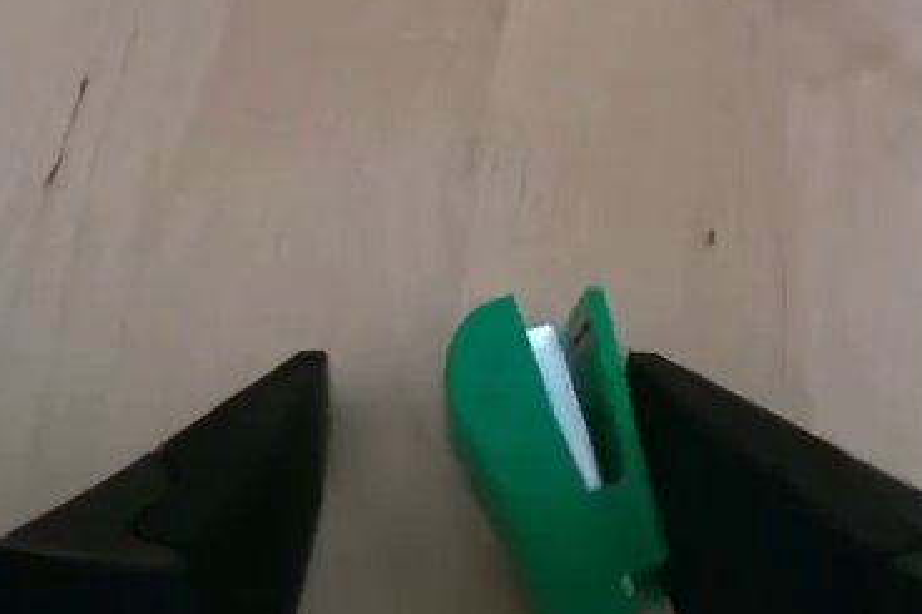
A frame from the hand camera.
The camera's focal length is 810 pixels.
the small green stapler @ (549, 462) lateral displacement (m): 0.007 right
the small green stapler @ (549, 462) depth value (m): 0.093
